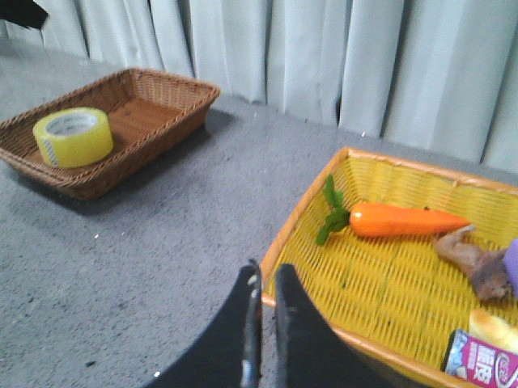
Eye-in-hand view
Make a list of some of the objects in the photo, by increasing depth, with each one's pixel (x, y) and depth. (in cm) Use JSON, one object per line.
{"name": "pale yellow bread", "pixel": [494, 330], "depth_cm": 35.8}
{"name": "yellow tray", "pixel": [392, 300], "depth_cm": 42.4}
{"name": "orange carrot", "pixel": [365, 219], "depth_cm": 47.7}
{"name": "yellow tape roll", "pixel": [70, 137], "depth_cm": 59.3}
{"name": "white curtain", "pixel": [440, 76], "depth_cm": 59.7}
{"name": "brown wicker basket", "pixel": [150, 111], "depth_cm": 76.8}

